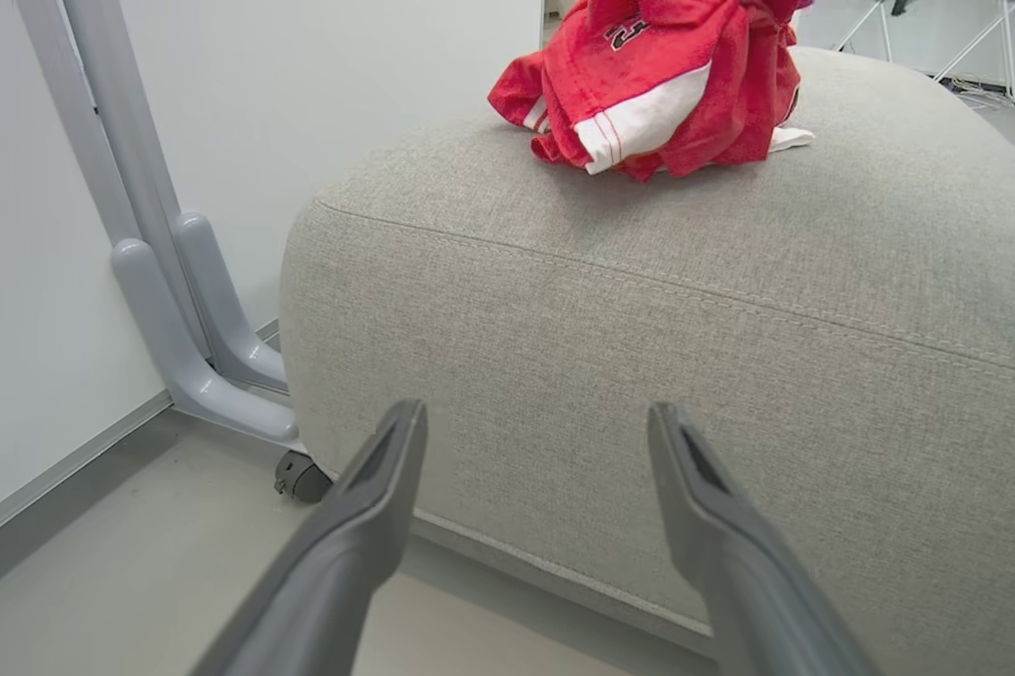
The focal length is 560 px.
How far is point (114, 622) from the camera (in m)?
0.435
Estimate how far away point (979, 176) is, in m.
0.325
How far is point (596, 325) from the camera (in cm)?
27.6
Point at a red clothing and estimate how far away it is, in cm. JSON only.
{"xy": [653, 88], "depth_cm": 25.8}
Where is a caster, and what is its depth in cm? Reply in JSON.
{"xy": [301, 482], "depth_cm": 52.4}
